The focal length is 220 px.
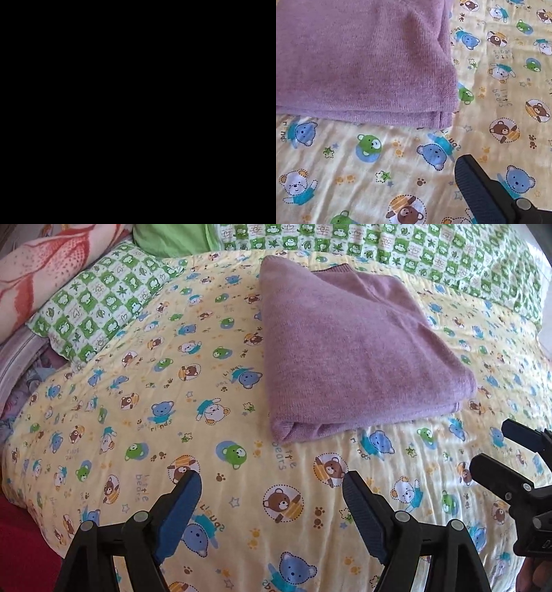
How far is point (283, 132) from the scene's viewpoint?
0.651ft

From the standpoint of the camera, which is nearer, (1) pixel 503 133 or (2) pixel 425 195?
(2) pixel 425 195

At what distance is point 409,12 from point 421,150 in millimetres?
136

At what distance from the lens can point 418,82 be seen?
0.563 ft

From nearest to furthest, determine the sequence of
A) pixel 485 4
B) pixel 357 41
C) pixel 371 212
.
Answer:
1. pixel 371 212
2. pixel 357 41
3. pixel 485 4

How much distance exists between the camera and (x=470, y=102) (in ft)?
0.782

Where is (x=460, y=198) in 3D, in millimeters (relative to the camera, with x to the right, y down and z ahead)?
(41, 72, 175)

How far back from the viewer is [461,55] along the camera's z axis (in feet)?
0.911

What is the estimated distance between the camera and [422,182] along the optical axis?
7.25 inches

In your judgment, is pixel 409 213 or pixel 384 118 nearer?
pixel 409 213

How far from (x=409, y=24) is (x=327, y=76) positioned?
0.092m

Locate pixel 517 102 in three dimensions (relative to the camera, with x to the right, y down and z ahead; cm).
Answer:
(11.6, -0.9, 23.0)

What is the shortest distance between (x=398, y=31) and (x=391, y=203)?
154 millimetres

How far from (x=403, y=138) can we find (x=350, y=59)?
3.43 inches

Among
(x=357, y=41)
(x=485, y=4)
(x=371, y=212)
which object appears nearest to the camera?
(x=371, y=212)

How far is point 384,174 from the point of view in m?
0.186

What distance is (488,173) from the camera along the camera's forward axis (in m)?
0.183

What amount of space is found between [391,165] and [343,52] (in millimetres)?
112

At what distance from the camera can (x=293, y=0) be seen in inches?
8.94

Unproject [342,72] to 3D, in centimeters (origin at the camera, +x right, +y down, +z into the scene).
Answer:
(-6.1, -3.4, 18.3)

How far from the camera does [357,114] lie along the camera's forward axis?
7.85 inches

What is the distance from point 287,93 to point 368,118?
0.081 m

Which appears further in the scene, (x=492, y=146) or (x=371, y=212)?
(x=492, y=146)
